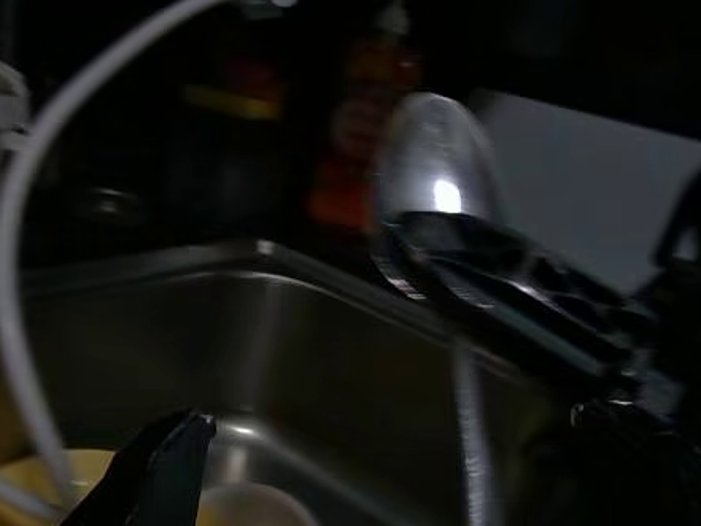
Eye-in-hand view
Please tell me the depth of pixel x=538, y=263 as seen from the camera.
~14.3 cm.

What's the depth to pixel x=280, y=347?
~60.0 cm.

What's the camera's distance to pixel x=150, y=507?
~8.1 cm.

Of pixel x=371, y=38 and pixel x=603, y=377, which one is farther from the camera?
Pixel x=371, y=38.

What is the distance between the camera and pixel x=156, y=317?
~52.3 cm.

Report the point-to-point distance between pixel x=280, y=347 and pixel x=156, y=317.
~12.5 cm.

